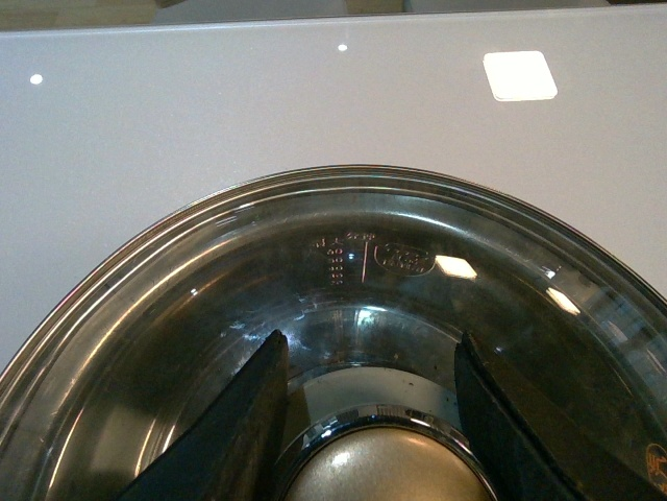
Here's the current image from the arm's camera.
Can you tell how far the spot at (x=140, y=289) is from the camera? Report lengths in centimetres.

15.1 centimetres.

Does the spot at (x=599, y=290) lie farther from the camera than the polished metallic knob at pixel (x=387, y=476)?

yes

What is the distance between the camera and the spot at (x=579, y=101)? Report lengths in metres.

About 0.383 metres from the camera.

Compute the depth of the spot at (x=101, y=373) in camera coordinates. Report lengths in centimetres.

The depth is 14.3 centimetres.

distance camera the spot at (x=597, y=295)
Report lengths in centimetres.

Looks like 15.1 centimetres.

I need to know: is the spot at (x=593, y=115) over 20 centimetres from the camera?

yes

